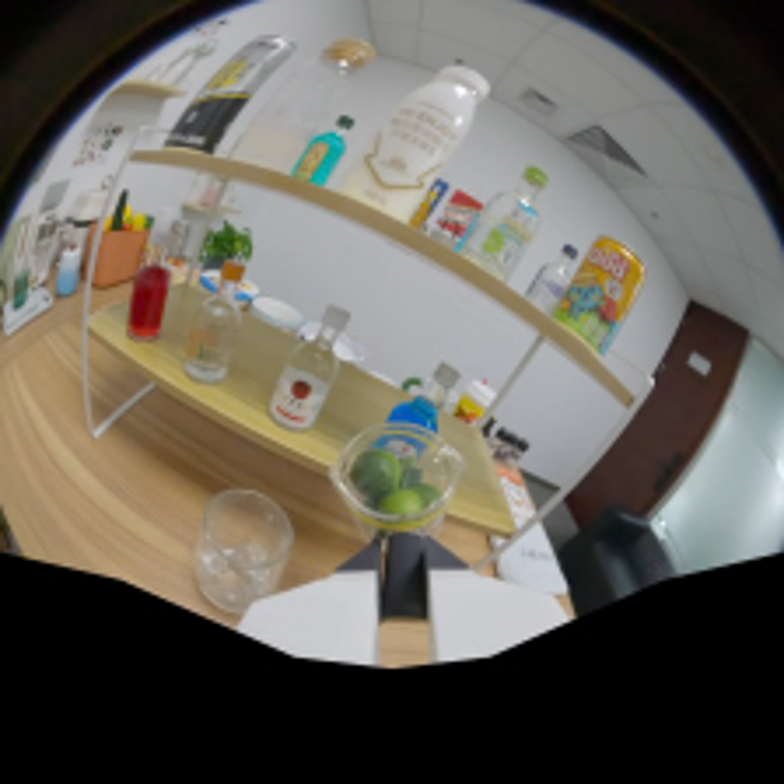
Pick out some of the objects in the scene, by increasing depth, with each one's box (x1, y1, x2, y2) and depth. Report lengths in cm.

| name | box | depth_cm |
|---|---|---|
| clear bottle with green cap | [458, 168, 550, 280] | 16.6 |
| yellow drink can | [553, 234, 644, 354] | 17.0 |
| red liquid bottle | [126, 256, 172, 340] | 18.0 |
| clear bottle with white label | [270, 304, 350, 430] | 20.7 |
| teal liquid bottle | [290, 116, 354, 186] | 22.2 |
| clear drinking glass | [196, 490, 294, 612] | 22.5 |
| blue liquid bottle | [382, 364, 458, 458] | 22.8 |
| white bottle | [525, 245, 578, 315] | 26.7 |
| wooden two-tier shelf | [84, 147, 634, 536] | 32.5 |

